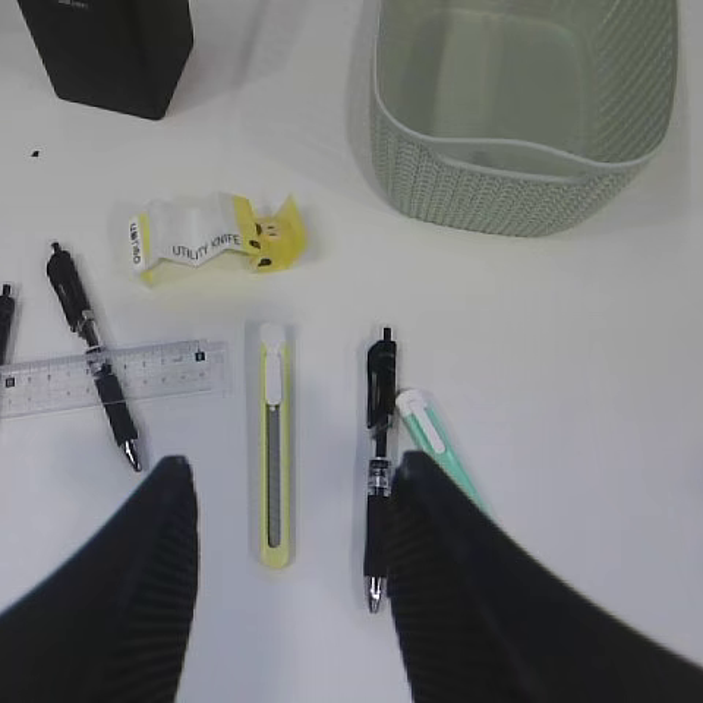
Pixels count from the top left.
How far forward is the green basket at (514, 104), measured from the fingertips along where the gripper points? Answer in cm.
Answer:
38.4 cm
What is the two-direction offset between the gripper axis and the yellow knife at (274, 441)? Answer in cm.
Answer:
left 0.4 cm, down 13.5 cm
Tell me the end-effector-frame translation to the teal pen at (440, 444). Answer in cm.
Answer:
right 8.0 cm, down 13.4 cm, forward 20.5 cm
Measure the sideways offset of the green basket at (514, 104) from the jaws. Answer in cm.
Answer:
right 15.5 cm
